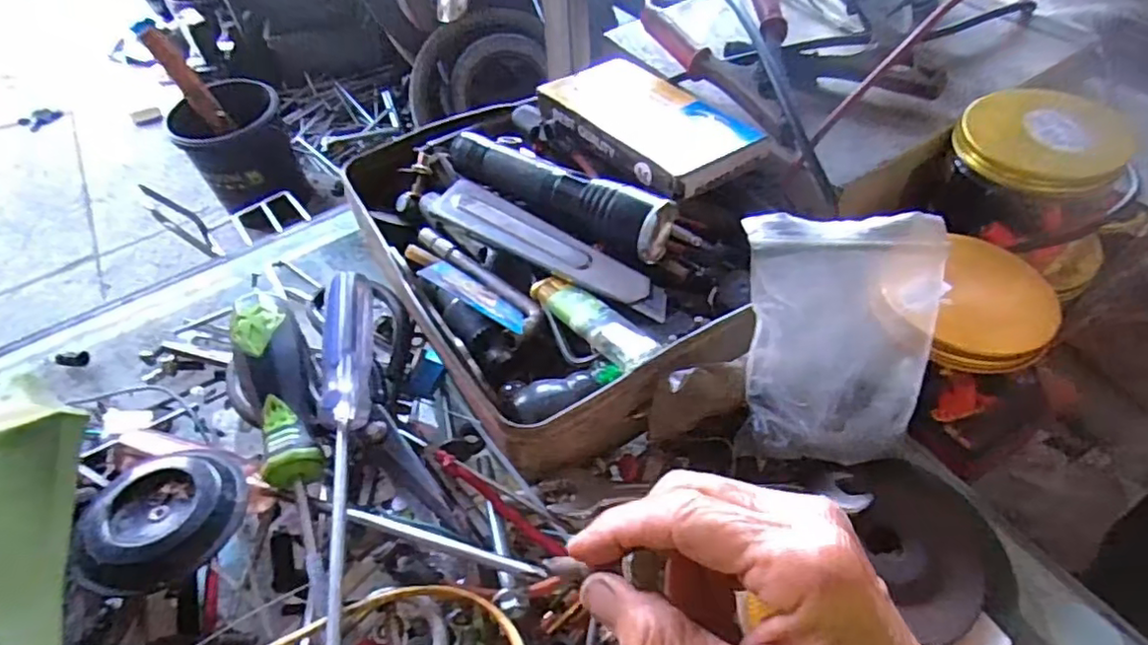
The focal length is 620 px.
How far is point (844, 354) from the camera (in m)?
0.28
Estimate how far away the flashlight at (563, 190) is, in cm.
35.9
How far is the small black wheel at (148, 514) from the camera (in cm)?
26.8
